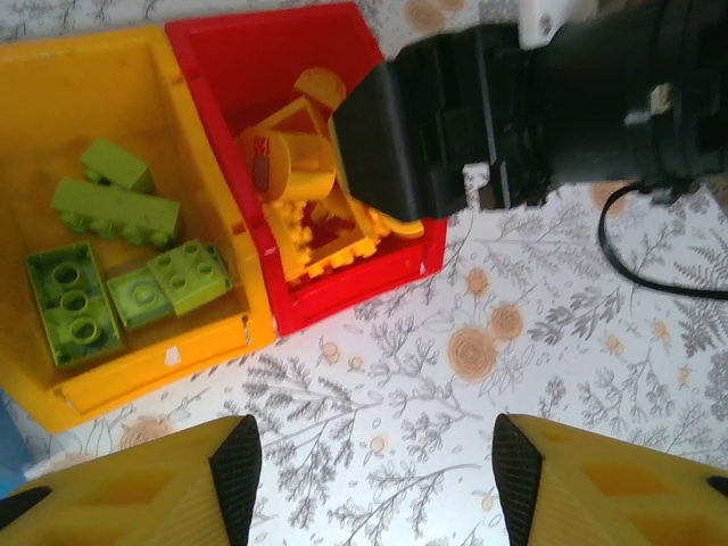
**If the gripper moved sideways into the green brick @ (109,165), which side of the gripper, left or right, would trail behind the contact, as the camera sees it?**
Right

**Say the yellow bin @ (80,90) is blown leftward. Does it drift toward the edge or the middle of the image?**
The edge

